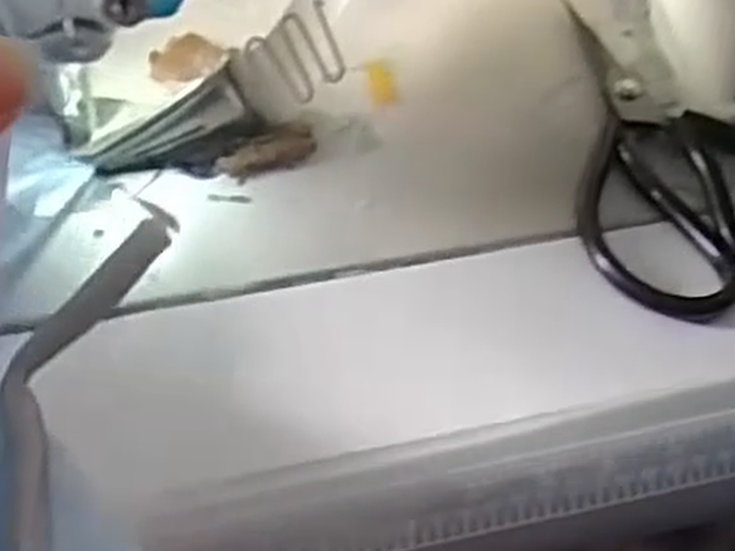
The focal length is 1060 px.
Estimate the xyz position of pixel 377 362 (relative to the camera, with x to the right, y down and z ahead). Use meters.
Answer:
(0.004, 0.032, 0.387)

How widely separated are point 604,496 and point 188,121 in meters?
0.223

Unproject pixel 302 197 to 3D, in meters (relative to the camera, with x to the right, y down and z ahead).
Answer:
(-0.026, -0.032, 0.445)

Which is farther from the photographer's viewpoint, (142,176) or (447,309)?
(142,176)

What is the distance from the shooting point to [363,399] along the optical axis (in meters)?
0.376

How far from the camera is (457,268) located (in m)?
0.423

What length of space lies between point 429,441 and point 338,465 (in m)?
0.033

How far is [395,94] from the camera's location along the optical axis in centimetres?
48.3

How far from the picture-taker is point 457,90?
0.483 meters

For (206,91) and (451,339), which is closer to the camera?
(451,339)

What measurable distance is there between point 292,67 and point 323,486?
178 millimetres

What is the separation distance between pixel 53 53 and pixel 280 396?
0.464 ft

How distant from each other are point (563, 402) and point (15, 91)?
0.803 ft

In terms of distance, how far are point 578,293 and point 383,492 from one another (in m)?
0.115

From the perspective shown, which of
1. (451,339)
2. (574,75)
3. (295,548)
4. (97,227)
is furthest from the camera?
(574,75)

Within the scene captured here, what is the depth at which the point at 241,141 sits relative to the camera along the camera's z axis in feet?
1.494

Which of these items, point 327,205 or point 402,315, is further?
point 327,205

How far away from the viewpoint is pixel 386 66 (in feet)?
1.612

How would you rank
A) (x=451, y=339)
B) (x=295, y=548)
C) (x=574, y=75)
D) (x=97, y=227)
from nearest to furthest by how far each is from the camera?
(x=295, y=548)
(x=451, y=339)
(x=97, y=227)
(x=574, y=75)

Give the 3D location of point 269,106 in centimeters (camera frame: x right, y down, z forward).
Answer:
(-4.0, -7.0, 45.3)

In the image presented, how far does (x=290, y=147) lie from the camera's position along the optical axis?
0.455 metres

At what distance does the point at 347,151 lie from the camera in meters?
0.464

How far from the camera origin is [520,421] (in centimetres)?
37.6
